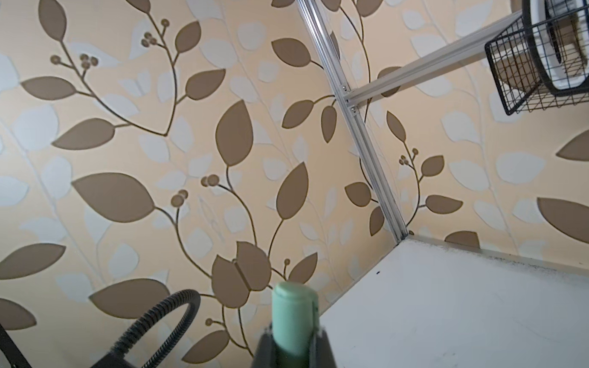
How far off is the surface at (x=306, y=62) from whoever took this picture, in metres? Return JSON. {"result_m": 0.80}
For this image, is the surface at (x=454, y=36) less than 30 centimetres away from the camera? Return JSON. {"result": false}
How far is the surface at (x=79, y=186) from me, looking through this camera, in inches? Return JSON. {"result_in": 23}
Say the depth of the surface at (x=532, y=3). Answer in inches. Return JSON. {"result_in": 12}
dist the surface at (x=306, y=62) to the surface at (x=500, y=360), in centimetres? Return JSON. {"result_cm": 73}
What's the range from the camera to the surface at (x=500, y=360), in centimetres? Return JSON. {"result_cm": 44}
